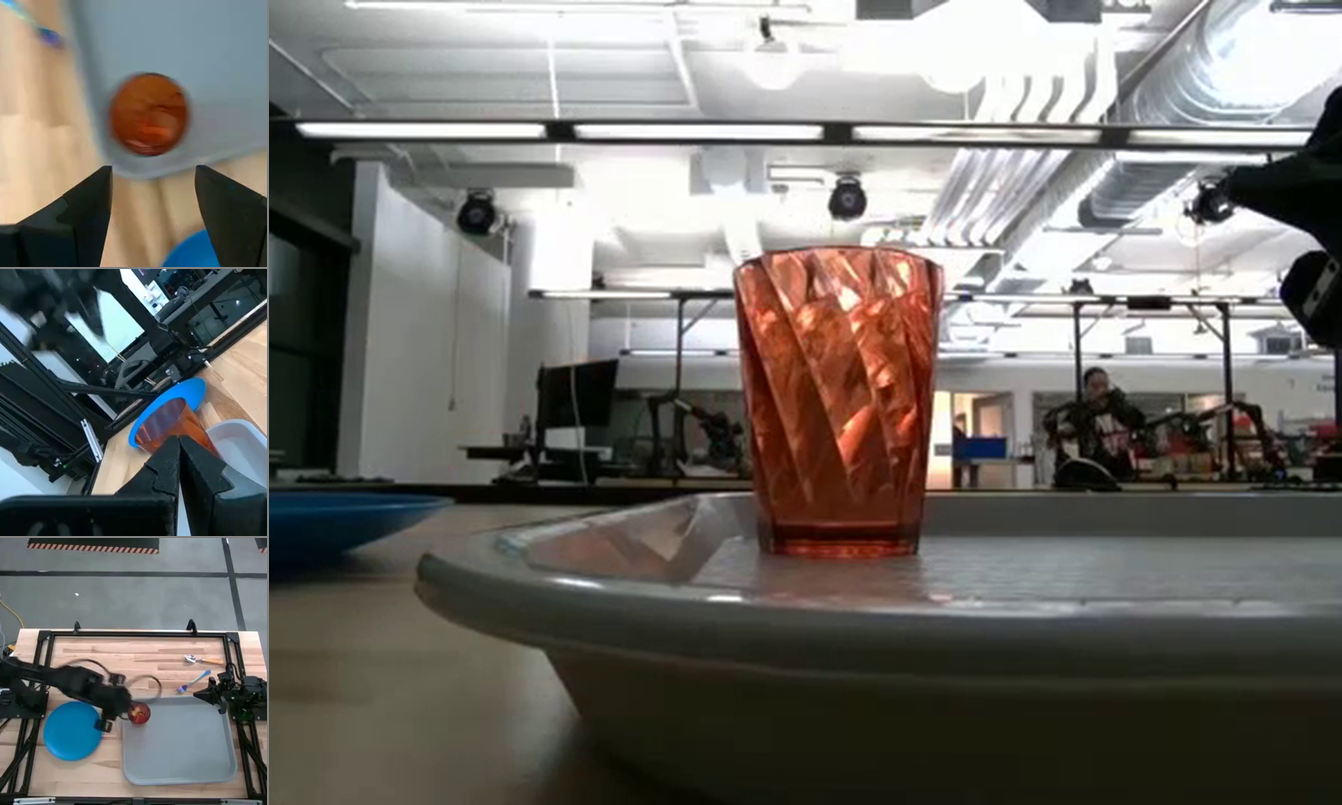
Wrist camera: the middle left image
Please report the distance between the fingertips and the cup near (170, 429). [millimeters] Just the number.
183
